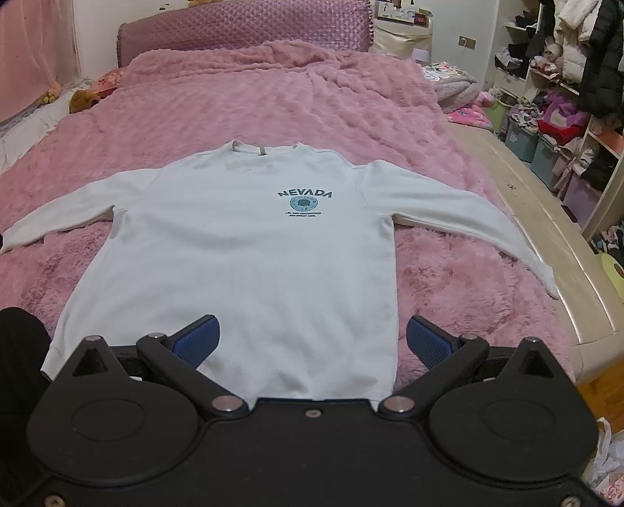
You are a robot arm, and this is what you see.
How far into the scene is the surface at [100, 100], counting from the camera? Tell me briefly. -> I'd say 1.30 m.
Find the distance between the surface at [390, 60] and the camera. Tell me briefly. -> Depth: 1.24 m.
What distance is there between the surface at [126, 100] and the surface at [390, 60]? Tell me briefly. -> I get 1.38 m.
Give me the range from the camera to the surface at [126, 100]. Tell me briefly. -> Estimated at 1.11 m.
Which has the larger depth value, the surface at [371, 275] or the surface at [342, 136]? Tell me briefly. -> The surface at [342, 136] is deeper.
How much distance separates the camera from the surface at [94, 76]? Tell me briefly. -> Roughly 1.40 m from the viewpoint.
What's the distance to the surface at [380, 8] from the camera position? Tell me briefly. -> It's 1.55 m away.
